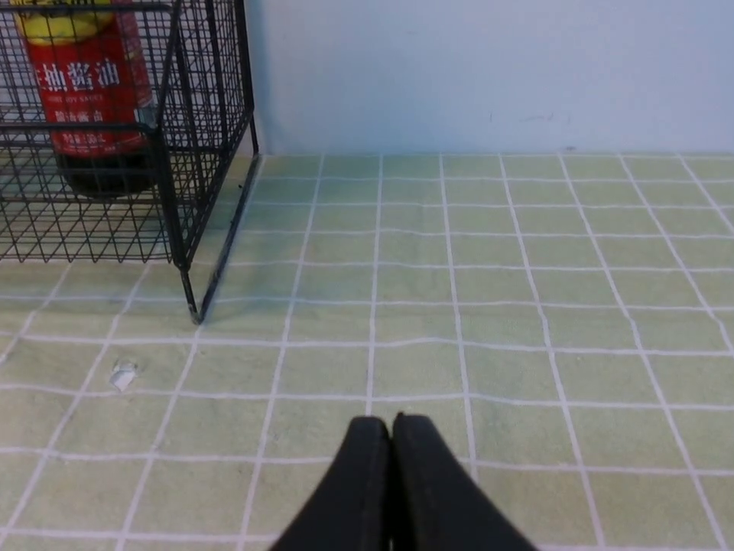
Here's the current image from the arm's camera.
[INFO] nearer the camera, the spot at pixel [485, 156] or the spot at pixel [487, 236]: spot at pixel [487, 236]
[INFO] the spot at pixel [73, 318] behind the spot at pixel [595, 484] (depth) (centimetres): 10.4
[INFO] the spot at pixel [595, 162] camera range (centimetres): 55.6
[INFO] estimated depth of the spot at pixel [3, 70] (centimetres): 55.2
